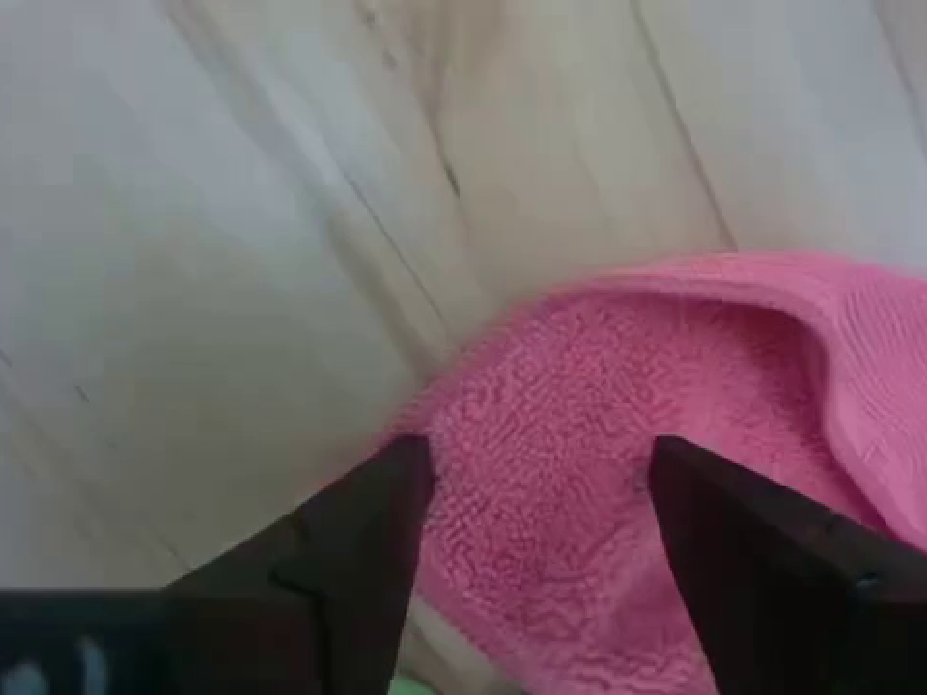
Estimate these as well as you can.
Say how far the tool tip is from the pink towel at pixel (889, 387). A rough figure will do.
0.07 meters
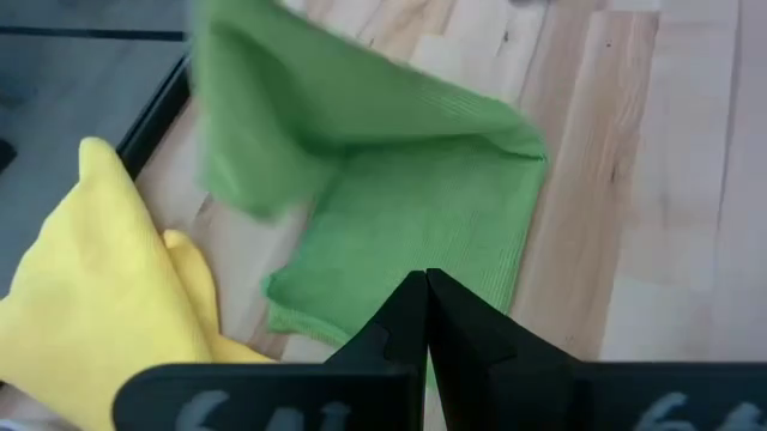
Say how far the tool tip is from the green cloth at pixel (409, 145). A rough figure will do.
0.18 meters
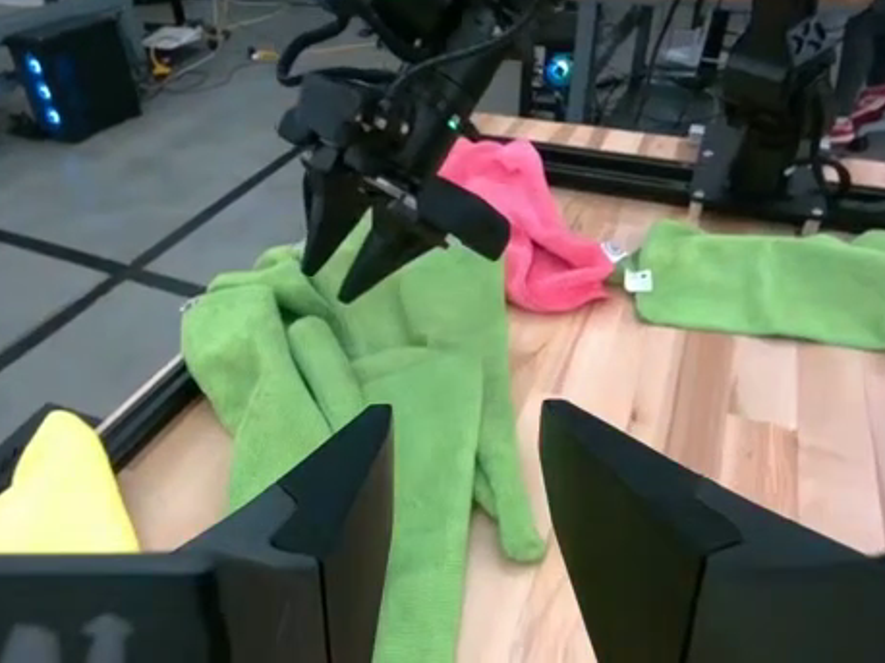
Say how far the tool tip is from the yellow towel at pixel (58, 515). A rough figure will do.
0.33 meters
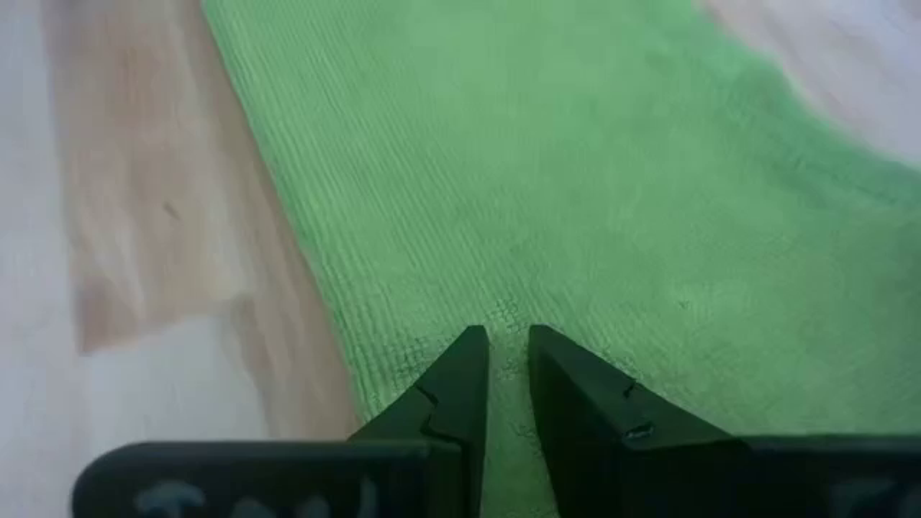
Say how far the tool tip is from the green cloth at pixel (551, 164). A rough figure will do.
0.06 meters
